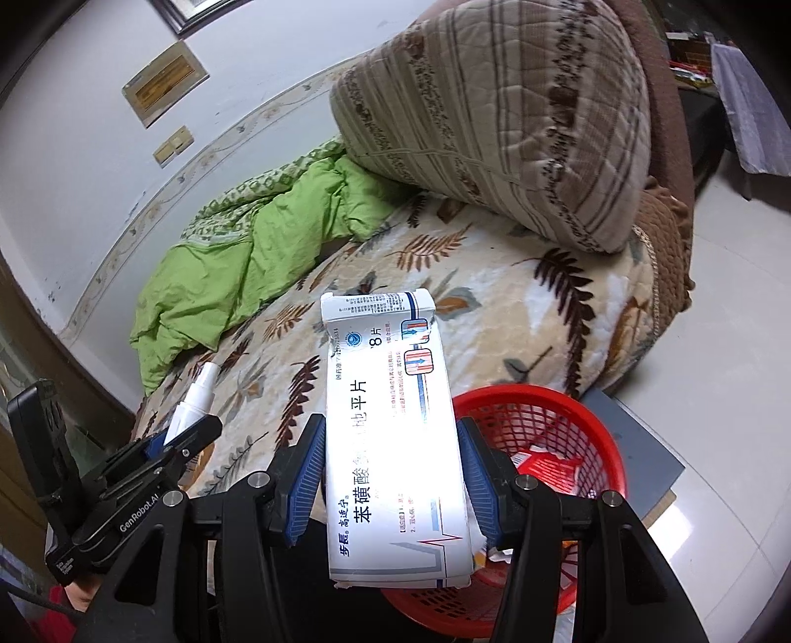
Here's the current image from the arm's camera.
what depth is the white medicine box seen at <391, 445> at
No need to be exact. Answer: About 0.11 m.
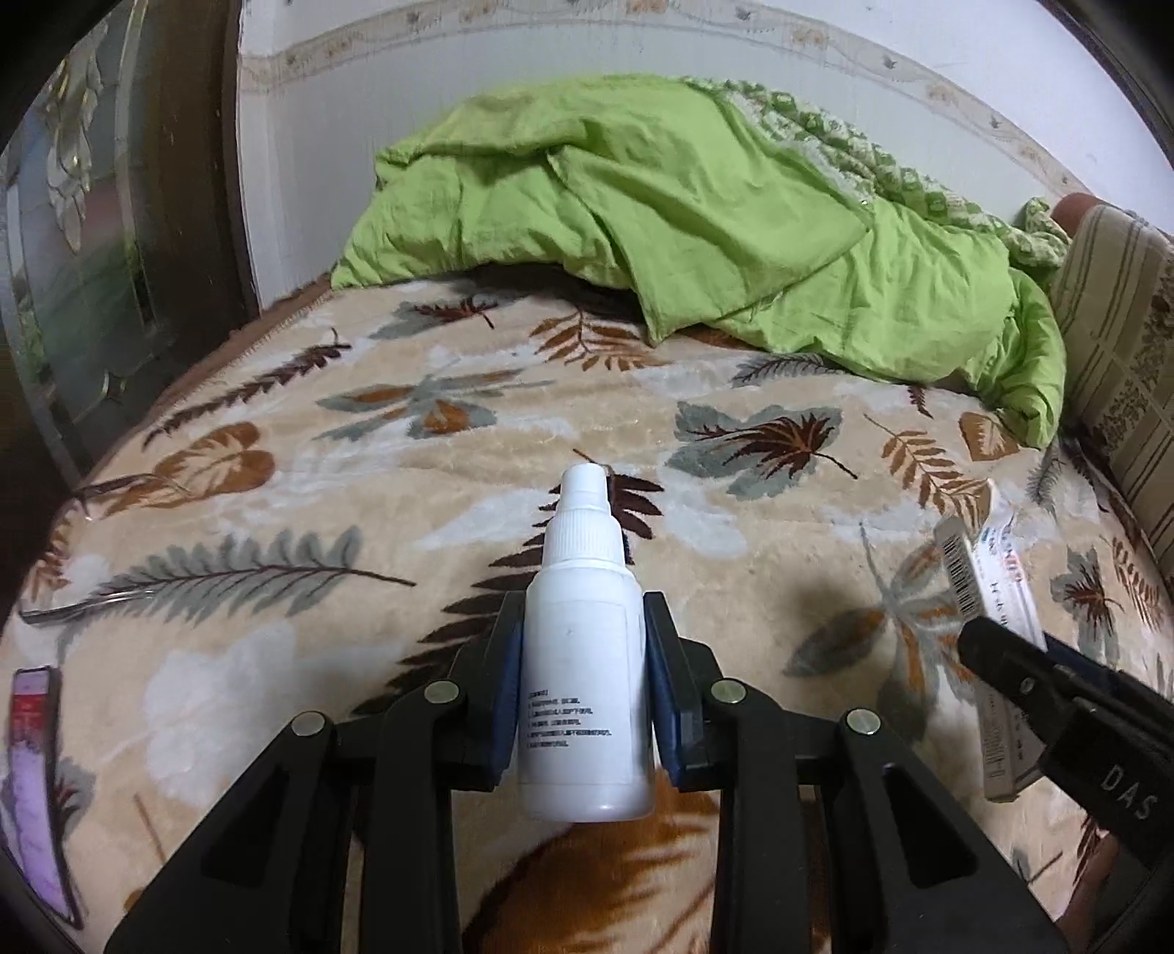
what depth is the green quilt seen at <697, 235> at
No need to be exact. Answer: About 0.39 m.
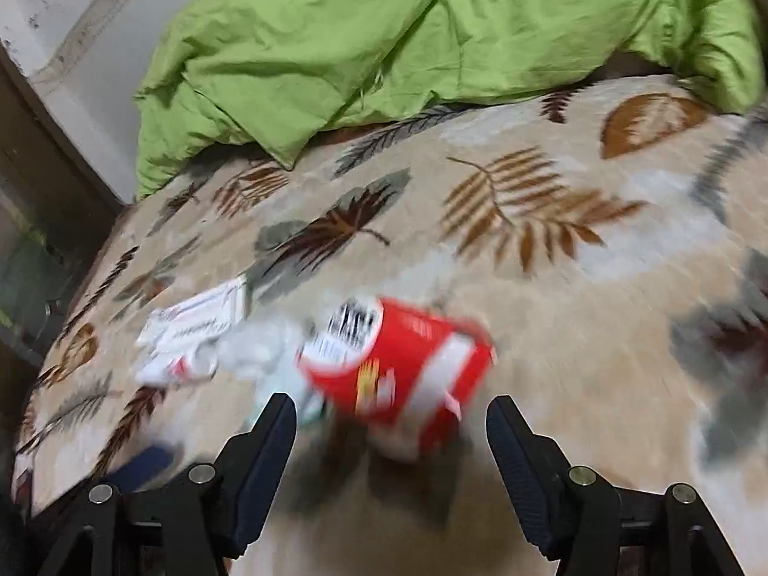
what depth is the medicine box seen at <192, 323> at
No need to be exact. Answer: About 0.29 m.
